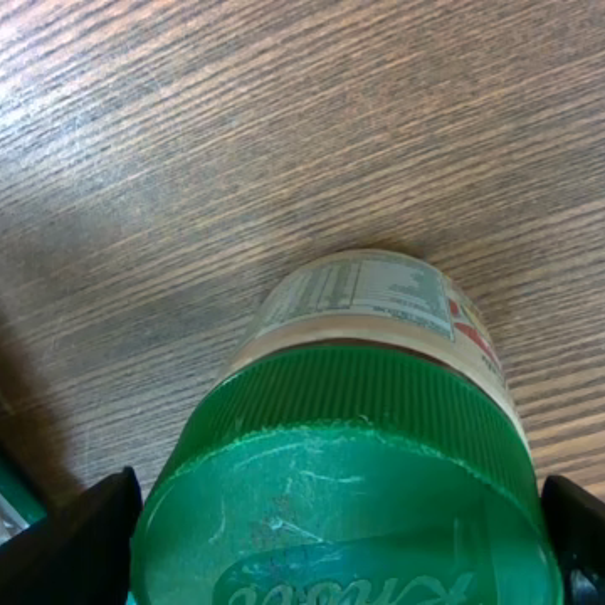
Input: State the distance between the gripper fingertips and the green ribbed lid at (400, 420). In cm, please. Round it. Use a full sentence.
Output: The straight-line distance between the gripper tips and the green ribbed lid at (400, 420) is 3 cm.
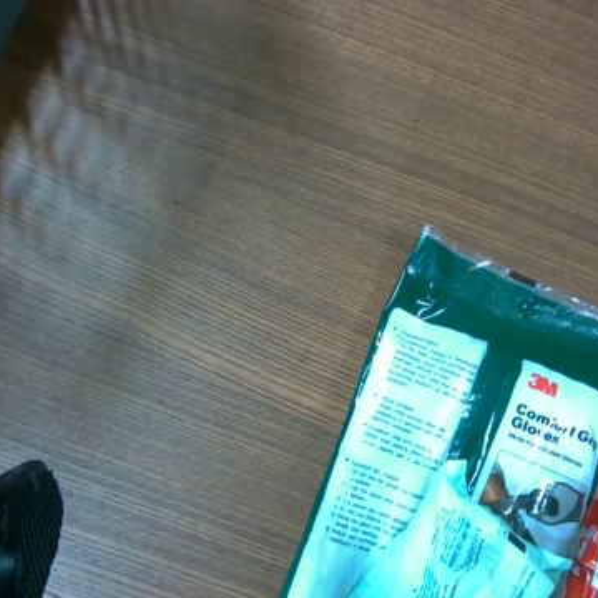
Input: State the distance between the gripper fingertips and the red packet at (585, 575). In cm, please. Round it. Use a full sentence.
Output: The straight-line distance between the gripper tips and the red packet at (585, 575) is 20 cm.
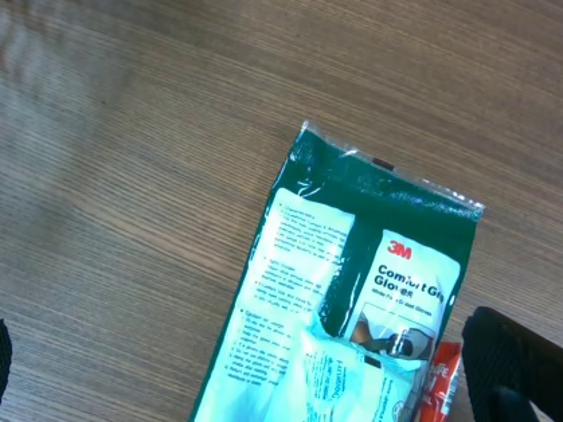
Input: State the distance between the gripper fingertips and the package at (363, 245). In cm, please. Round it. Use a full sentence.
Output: The straight-line distance between the gripper tips and the package at (363, 245) is 19 cm.
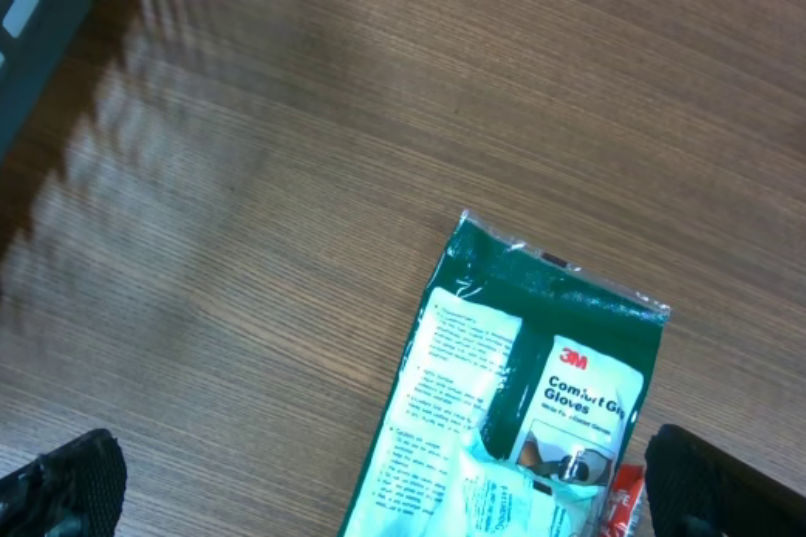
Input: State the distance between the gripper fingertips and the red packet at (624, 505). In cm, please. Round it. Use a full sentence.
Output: The straight-line distance between the gripper tips and the red packet at (624, 505) is 22 cm.
